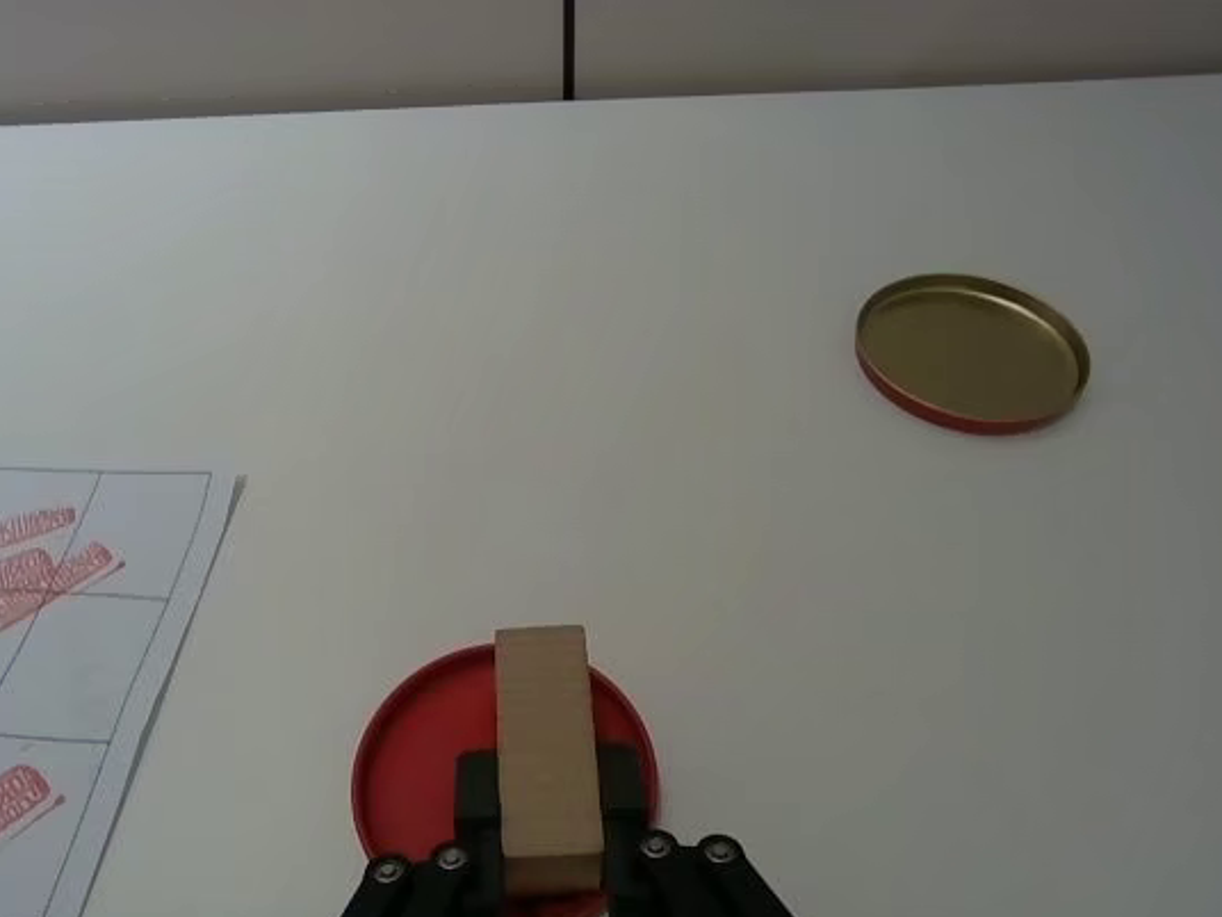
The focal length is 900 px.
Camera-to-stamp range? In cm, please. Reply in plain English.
The stamp appears at a camera distance of 16.8 cm.
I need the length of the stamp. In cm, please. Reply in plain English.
At its longest, the stamp measures roughly 4.9 cm.
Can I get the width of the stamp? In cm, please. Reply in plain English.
For the stamp, the width is 1.8 cm.
